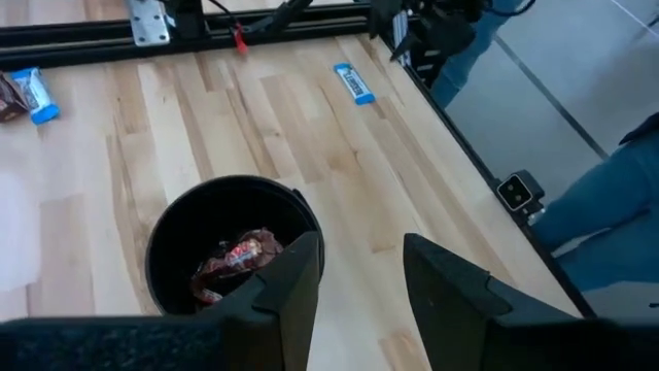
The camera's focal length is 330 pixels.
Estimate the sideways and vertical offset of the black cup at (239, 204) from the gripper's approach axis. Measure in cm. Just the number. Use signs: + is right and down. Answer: [-10.7, 7.7]
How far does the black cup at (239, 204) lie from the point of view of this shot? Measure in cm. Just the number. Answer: 34.4
